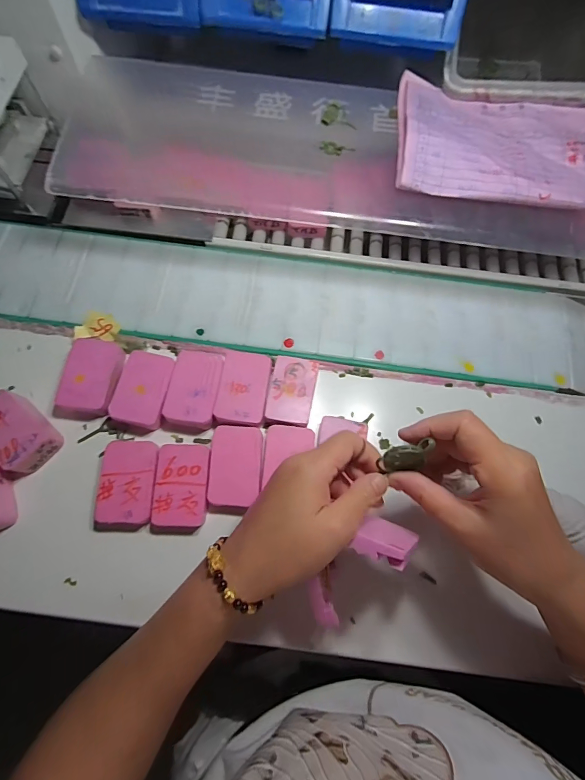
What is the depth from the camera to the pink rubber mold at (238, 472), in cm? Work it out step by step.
Opposite edges: (238, 426), (232, 509)
Actual span across the view ≈ 7.8 cm
Apparent span = √((238 - 232)² + (509 - 426)²) = 83 px
Focal length ≈ 390 px
Distance from the camera = focal length · actual span / apparent span = 390 · 7.8 / 83 = 36.7 cm
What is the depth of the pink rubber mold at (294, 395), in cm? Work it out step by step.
Opposite edges: (297, 357), (284, 424)
Actual span across the view ≈ 6.7 cm
Apparent span = √((297 - 284)² + (424 - 357)²) = 68 px
Distance from the camera = focal length · actual span / apparent span = 390 · 6.7 / 68 = 38.4 cm
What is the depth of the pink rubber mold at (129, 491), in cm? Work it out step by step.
Opposite edges: (131, 440), (119, 529)
Actual span across the view ≈ 8.1 cm
Apparent span = √((131 - 119)² + (529 - 440)²) = 90 px
Distance from the camera = focal length · actual span / apparent span = 390 · 8.1 / 90 = 35.1 cm
